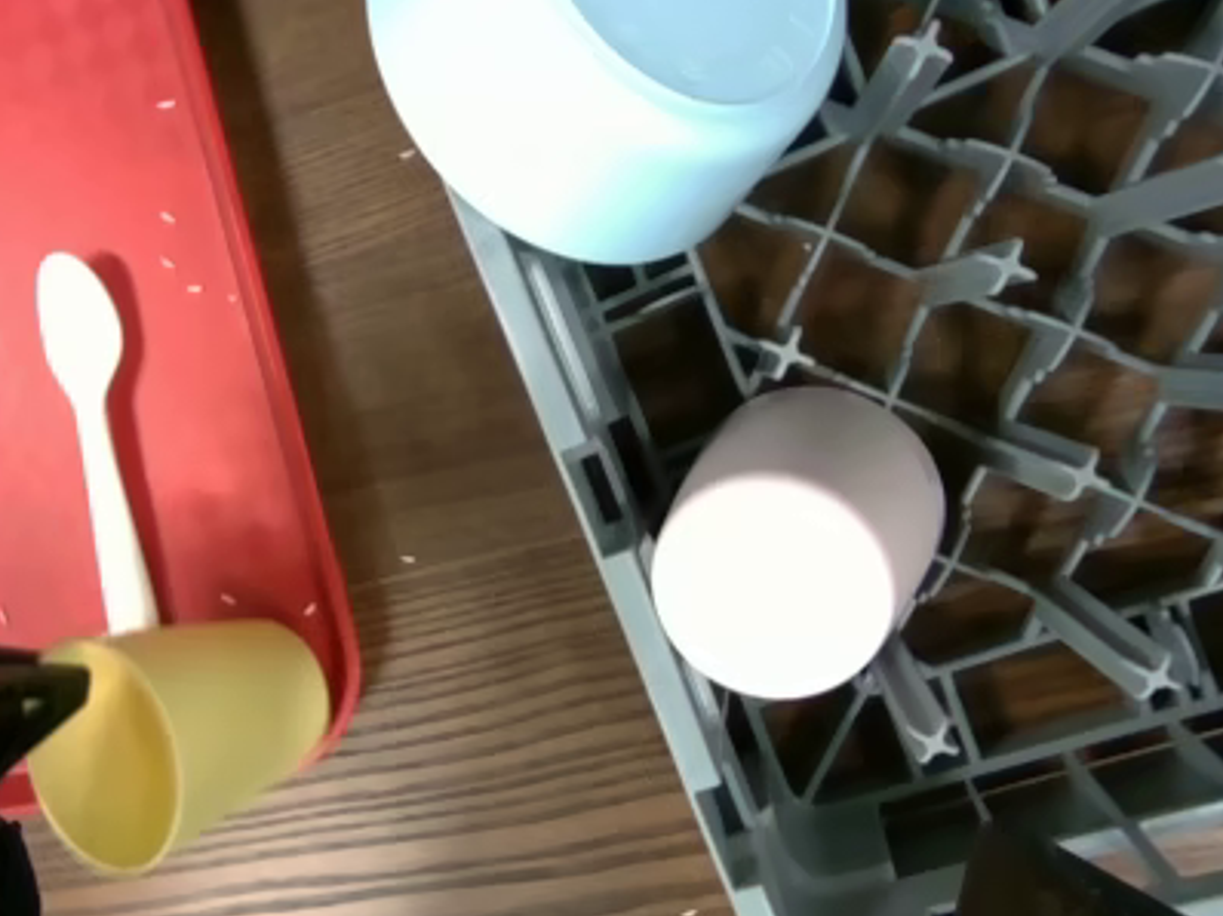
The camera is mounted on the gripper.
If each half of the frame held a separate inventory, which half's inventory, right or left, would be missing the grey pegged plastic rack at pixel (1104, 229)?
Left.
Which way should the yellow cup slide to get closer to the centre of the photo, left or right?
Right.
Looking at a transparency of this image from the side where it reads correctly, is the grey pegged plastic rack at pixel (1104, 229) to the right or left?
Right.
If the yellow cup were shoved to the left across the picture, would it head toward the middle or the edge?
The edge.
